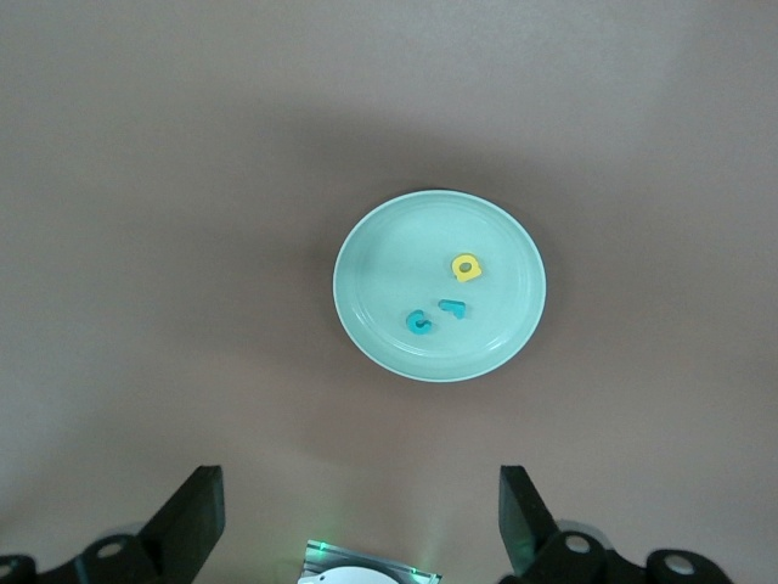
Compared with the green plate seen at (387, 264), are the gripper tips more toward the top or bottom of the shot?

Bottom.

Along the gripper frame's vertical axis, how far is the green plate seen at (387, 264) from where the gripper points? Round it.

Up: 7 centimeters.

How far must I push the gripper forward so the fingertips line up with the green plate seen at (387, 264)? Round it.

30 centimeters.

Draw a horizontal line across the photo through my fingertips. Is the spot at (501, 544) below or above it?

Below.

